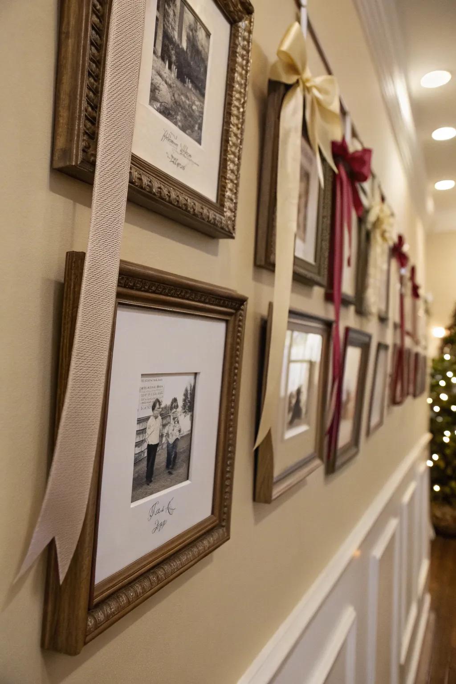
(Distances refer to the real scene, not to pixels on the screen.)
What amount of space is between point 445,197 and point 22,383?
4259 mm

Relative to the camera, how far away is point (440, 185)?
12.4 ft

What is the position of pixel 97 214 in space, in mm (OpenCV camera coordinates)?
(-96, -93, 389)

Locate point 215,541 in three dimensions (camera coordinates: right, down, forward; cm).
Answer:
(-2, 26, 68)

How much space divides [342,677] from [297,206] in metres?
1.22

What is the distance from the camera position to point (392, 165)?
2.30 m

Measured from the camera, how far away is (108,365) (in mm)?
467

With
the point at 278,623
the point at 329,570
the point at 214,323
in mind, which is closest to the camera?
the point at 214,323

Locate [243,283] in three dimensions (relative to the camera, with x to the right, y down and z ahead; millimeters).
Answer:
(24, -87, 793)

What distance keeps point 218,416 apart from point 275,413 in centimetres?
26

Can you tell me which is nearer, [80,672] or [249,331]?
[80,672]

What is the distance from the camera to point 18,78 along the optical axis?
0.38 metres

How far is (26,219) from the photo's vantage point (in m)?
0.40

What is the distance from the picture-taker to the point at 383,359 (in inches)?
81.7

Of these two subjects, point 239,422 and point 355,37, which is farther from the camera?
point 355,37

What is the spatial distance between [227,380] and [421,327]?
320cm

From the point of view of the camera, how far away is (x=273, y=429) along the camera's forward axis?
0.92 meters

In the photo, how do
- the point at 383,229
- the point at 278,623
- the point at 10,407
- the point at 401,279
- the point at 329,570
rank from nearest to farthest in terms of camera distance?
1. the point at 10,407
2. the point at 278,623
3. the point at 329,570
4. the point at 383,229
5. the point at 401,279

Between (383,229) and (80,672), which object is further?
(383,229)

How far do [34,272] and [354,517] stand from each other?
1.47 meters

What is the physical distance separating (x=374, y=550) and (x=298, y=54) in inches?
62.6

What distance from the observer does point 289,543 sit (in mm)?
1048

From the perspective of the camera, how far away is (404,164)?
263 cm
